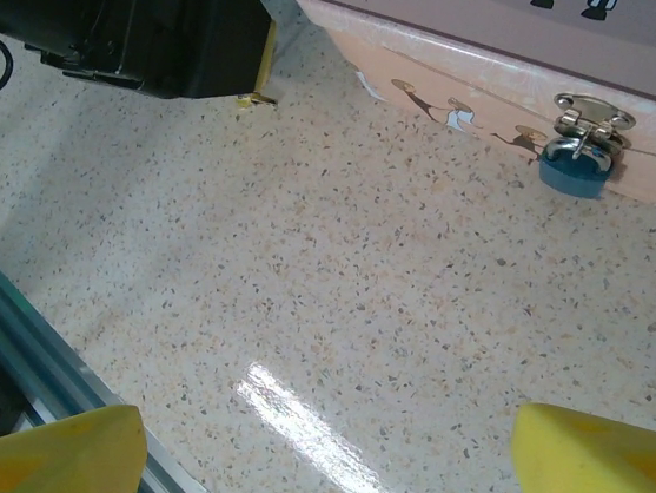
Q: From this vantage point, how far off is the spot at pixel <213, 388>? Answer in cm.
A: about 26.1 cm
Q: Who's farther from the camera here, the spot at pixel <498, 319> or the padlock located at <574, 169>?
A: the spot at pixel <498, 319>
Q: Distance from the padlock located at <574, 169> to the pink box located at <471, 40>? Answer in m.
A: about 0.063 m
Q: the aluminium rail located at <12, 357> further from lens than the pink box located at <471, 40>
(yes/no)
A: yes
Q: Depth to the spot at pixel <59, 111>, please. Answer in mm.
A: about 361 mm
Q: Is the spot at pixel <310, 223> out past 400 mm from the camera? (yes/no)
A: no
